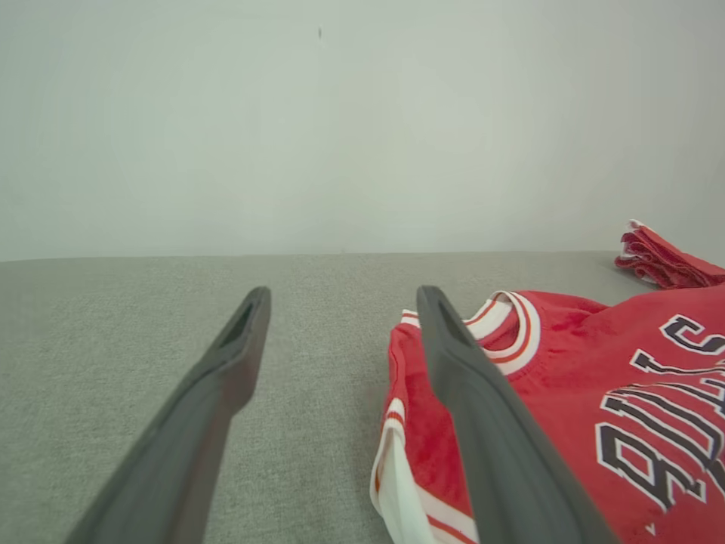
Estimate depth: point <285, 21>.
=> 444 millimeters
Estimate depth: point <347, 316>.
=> 298 millimeters
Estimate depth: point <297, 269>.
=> 369 millimeters
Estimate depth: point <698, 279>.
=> 398 millimeters
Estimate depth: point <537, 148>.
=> 622 millimeters
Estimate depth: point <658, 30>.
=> 591 millimeters
